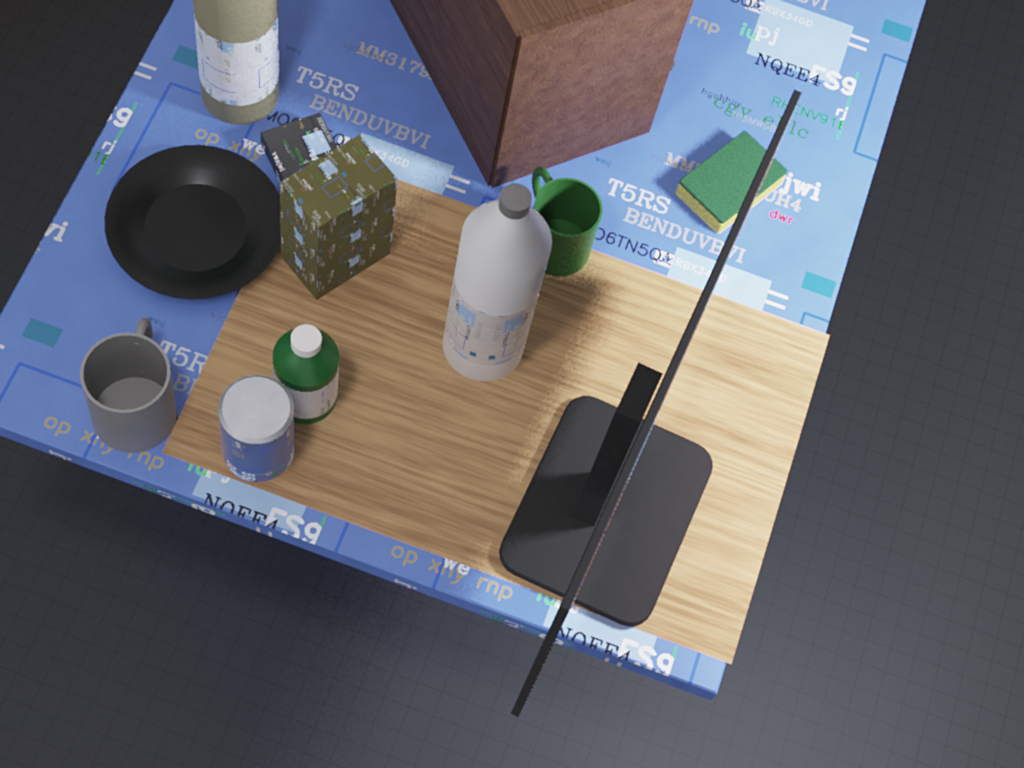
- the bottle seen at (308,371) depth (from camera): 1.72 m
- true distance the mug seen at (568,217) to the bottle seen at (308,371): 0.39 m
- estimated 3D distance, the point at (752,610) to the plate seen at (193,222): 1.12 m
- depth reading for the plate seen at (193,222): 1.89 m
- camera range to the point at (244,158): 1.91 m
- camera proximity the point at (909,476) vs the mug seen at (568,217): The mug seen at (568,217)
